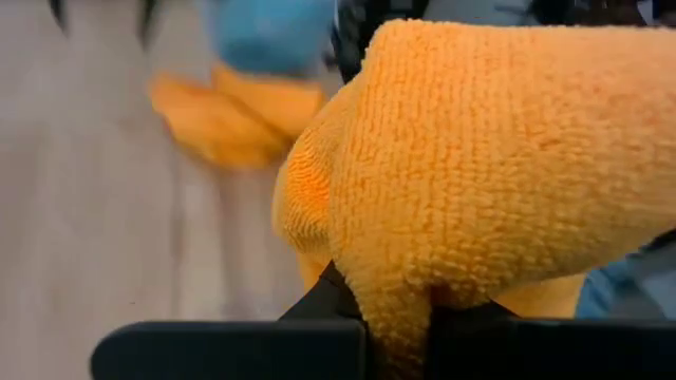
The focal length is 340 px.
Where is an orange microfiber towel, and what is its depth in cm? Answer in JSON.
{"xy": [238, 120], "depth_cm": 38.0}
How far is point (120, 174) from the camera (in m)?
0.390
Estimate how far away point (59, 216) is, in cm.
35.5
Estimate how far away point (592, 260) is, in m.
0.067
